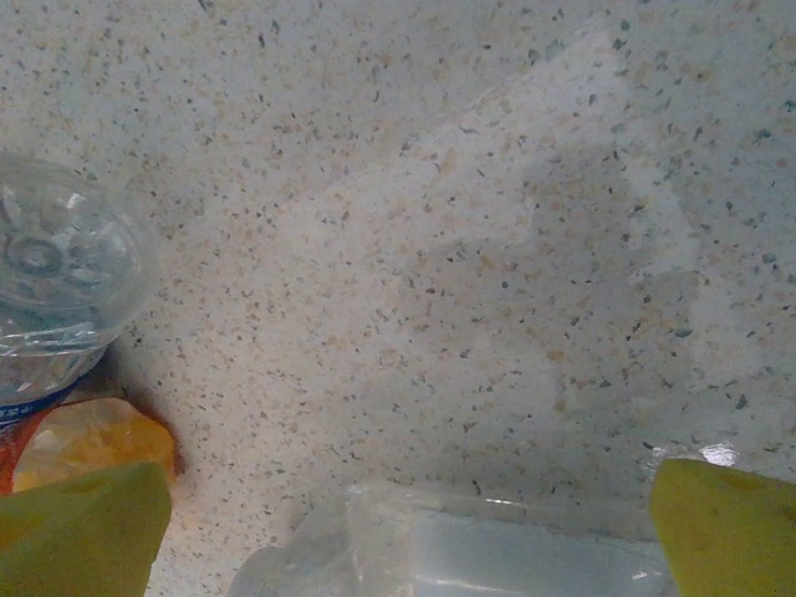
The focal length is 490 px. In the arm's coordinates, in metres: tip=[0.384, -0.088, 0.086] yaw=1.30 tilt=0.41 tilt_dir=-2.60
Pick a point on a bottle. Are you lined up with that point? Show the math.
Bottle: pixel (65, 251)
Spot straight below the gripper: (472, 368)
Offset right in the image ≈ -0.124 m
Offset up in the image ≈ 0.040 m
Image right, in the arm's axes = (cos(yaw), sin(yaw)) = (cos(1.30), sin(1.30)) = (0.267, 0.964)
Image up, in the arm's axes = (-sin(yaw), cos(yaw)) = (-0.964, 0.267)
Move = offset right · image right + offset up · image up = -0.124 · (0.267, 0.964) + 0.040 · (-0.964, 0.267) = (-0.072, -0.109) m
Goal = tip + move = (0.384, -0.088) + (-0.072, -0.109) = (0.312, -0.197) m
Length of the move = √((-0.072)² + (-0.109)²) = 0.131 m
Lined up (within 0.02 m)? 0.131 ≥ 0.02, so no
